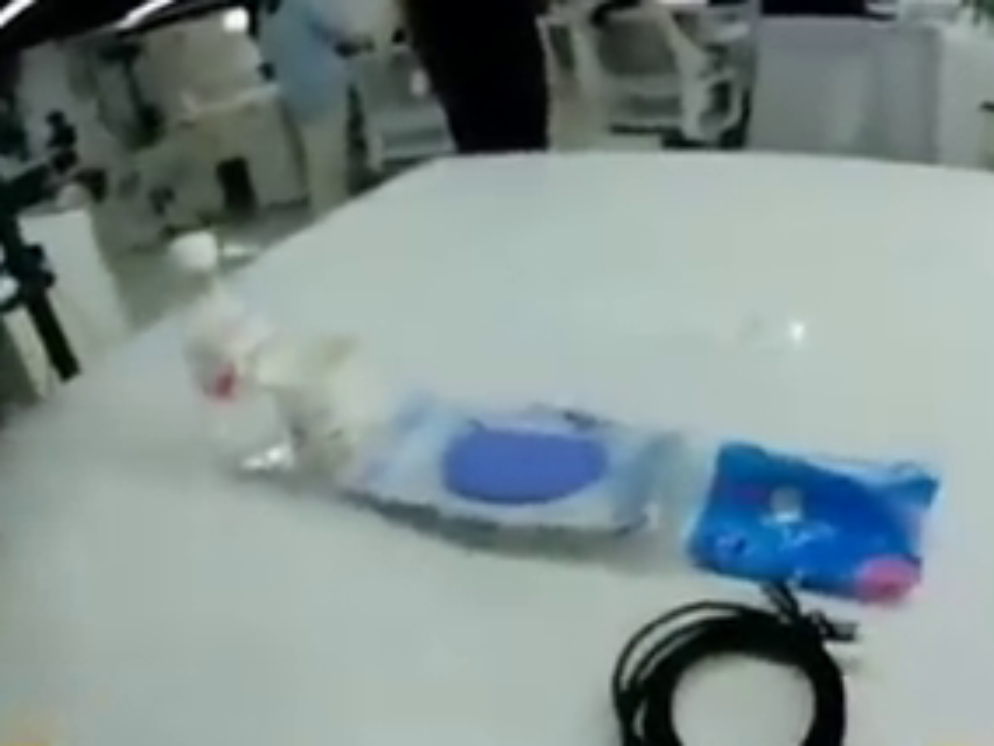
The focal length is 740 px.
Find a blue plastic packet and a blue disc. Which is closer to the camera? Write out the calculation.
Blue plastic packet: at (806, 523), depth ≈ 37.7 cm
Blue disc: at (495, 464), depth ≈ 47.3 cm
Compare the depths: 37.7 < 47.3
Answer: blue plastic packet
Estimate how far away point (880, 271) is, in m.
0.63
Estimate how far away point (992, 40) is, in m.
2.35
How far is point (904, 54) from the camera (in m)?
1.25
